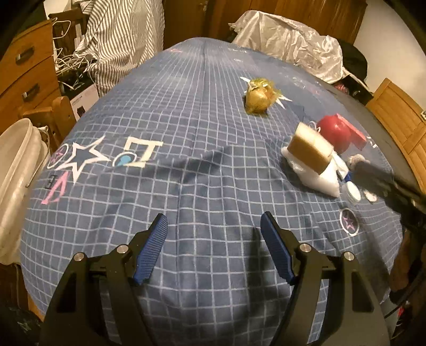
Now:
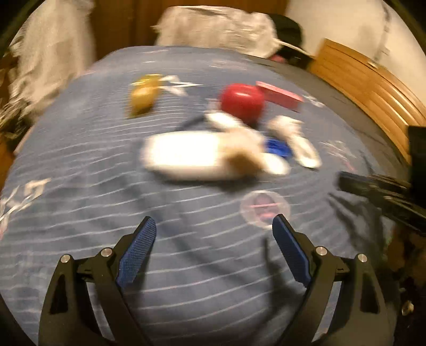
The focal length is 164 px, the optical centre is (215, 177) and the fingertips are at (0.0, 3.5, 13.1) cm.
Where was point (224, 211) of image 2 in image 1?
[331, 216]
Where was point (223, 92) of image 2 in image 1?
[322, 119]
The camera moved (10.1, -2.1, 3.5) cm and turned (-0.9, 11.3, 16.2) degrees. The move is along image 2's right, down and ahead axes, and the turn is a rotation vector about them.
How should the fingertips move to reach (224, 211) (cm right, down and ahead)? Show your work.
In image 1: (331, 216)
Lens distortion: too large to triangulate
Depth: about 13.8 cm
Right of the camera = (x - centre x) * depth / focal length = (224 - 215) * 13.8 / 164 = 0.8 cm
Down from the camera = (y - centre y) * depth / focal length = (211 - 177) * 13.8 / 164 = 2.9 cm
From the fingertips = (right, down, depth) - fingertips = (0.8, 2.9, 13.8) - (0.0, 3.5, 13.1) = (0.8, -0.6, 0.7) cm
Would the fingertips close on that exact spot? maybe
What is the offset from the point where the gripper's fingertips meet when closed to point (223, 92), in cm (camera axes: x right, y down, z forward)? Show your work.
In image 1: (322, 119)
Lens distortion: too large to triangulate
Depth: about 23.0 cm
Right of the camera: about 1.2 cm
Down from the camera: about -13.1 cm
From the fingertips = (right, down, depth) - fingertips = (1.2, -13.1, 23.0) - (0.0, 3.5, 13.1) = (1.2, -16.6, 9.9) cm
Would the fingertips close on that exact spot? no
